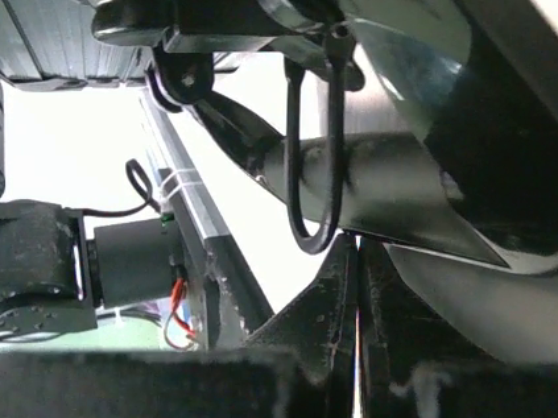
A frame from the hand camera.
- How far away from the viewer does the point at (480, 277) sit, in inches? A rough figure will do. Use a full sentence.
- The point at (480, 277) lies at roughly 4 inches from the camera.
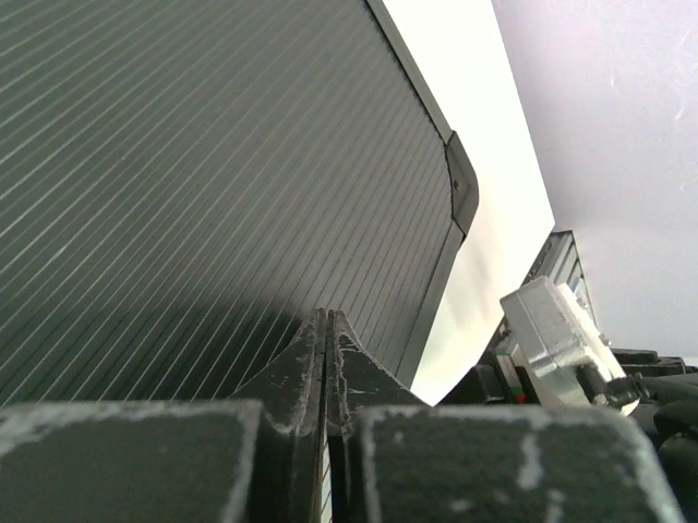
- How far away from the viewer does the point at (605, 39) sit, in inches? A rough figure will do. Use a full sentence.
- The point at (605, 39) lies at roughly 24 inches from the camera.
